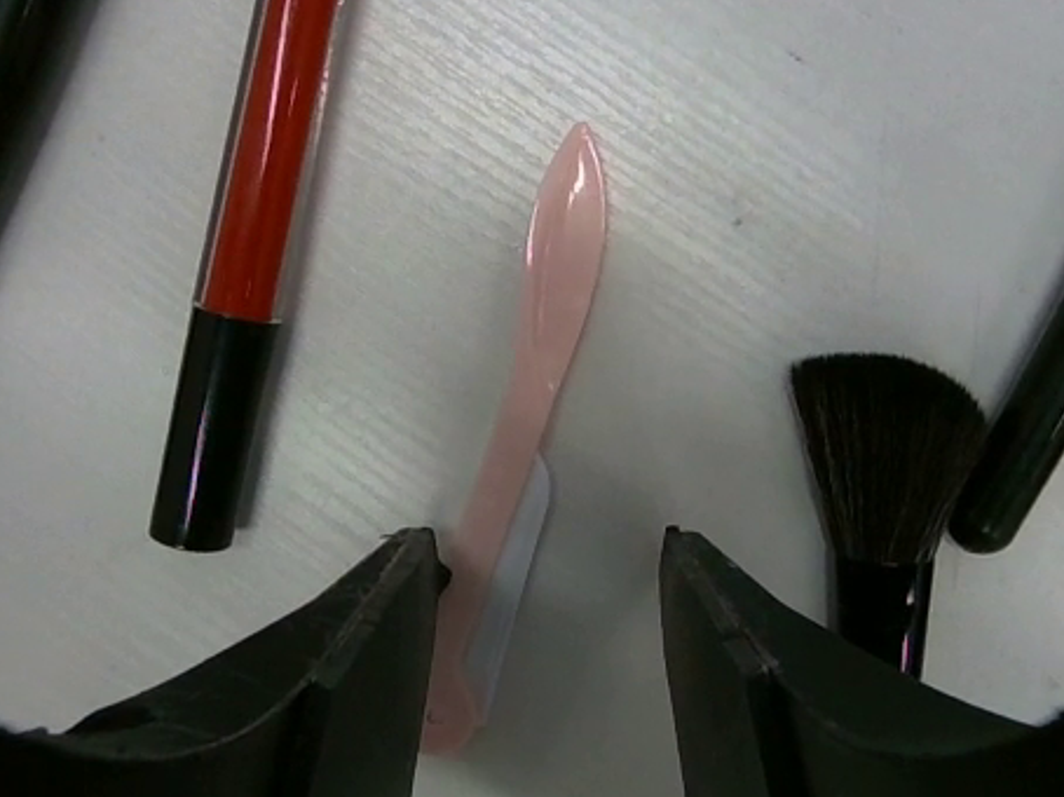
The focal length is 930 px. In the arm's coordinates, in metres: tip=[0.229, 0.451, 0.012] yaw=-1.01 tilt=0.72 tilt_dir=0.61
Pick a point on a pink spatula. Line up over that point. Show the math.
Pink spatula: pixel (549, 308)
Where the gripper would land: (546, 542)
Offset right in the image ≈ 0.001 m
Offset up in the image ≈ 0.039 m
Image right, in the arm's axes = (cos(yaw), sin(yaw)) = (cos(-1.01), sin(-1.01)) = (0.532, -0.847)
Image up, in the arm's axes = (-sin(yaw), cos(yaw)) = (0.847, 0.532)
Move = offset right × image right + offset up × image up = 0.001 × (0.532, -0.847) + 0.039 × (0.847, 0.532) = (0.034, 0.020) m
Target = tip + move = (0.229, 0.451) + (0.034, 0.020) = (0.263, 0.471) m
Distance to move = √(0.034² + 0.020²) = 0.039 m
Lined up already (within 0.02 m)? 0.039 ≥ 0.02, so no
